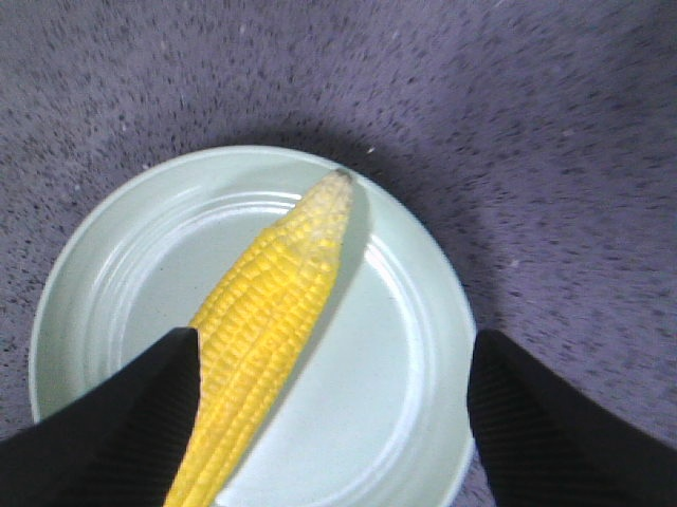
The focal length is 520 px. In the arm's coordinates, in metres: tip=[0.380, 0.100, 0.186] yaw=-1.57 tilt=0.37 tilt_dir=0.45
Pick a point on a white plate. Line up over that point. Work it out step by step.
White plate: at (367, 430)
Where the gripper would land: (372, 300)
Gap right in the picture ~ -0.001 m
Gap up in the picture ~ -0.055 m
Picture right, in the arm's axes = (cos(yaw), sin(yaw)) = (cos(-1.57), sin(-1.57)) = (0.001, -1.000)
Picture up, in the arm's axes = (-sin(yaw), cos(yaw)) = (1.000, 0.001)
Move = gap right * picture right + gap up * picture up = -0.001 * (0.001, -1.000) + (-0.055) * (1.000, 0.001) = (-0.055, 0.001) m
Target = tip + move = (0.380, 0.100) + (-0.055, 0.001) = (0.325, 0.101) m
Distance to move = sqrt((-0.055)**2 + 0.001**2) = 0.055 m
Lined up already (within 0.02 m)? 0.055 >= 0.02, so no
